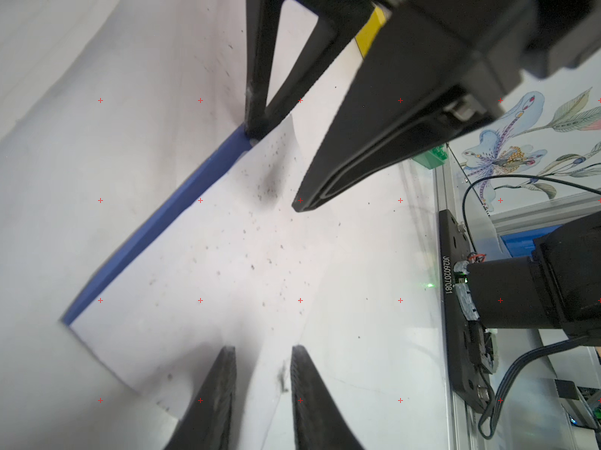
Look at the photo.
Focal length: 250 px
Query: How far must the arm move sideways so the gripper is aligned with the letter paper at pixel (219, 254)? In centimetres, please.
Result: Left: 2.0 centimetres
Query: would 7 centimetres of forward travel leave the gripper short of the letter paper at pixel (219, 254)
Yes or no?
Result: No
